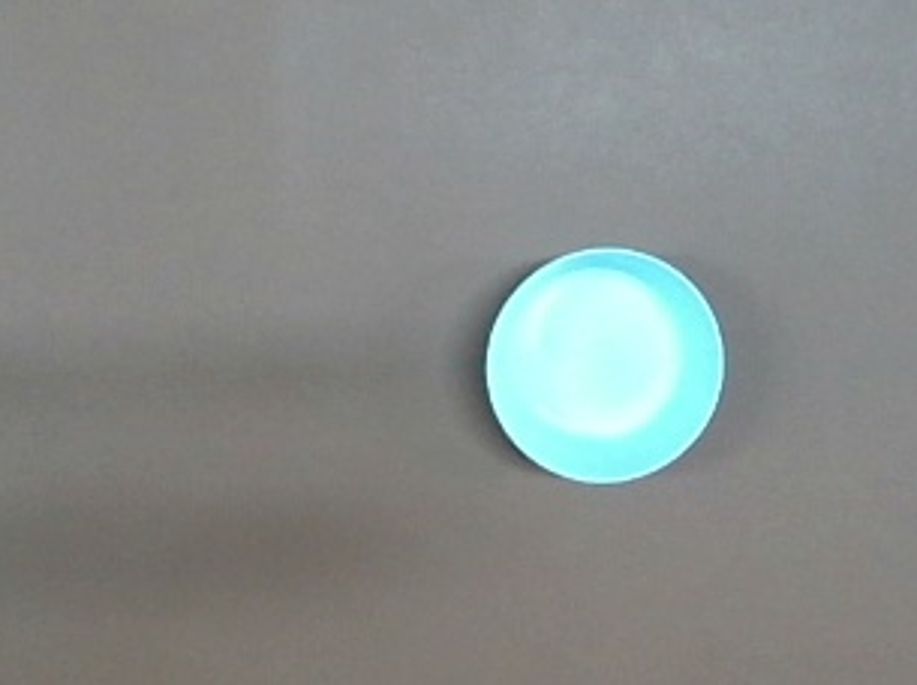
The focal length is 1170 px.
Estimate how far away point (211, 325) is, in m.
0.62
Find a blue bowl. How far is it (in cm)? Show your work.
Position in the image: (605, 347)
Endpoints: (488, 366), (723, 366)
Size in the image = 723 - 488 = 235 px
Physical size ≈ 12.0 cm
Depth = focal length × physical size / size in the image = 1170 × 12.0 / 235 = 59.7 cm
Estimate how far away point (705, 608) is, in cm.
65.1
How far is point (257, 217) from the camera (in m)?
0.61
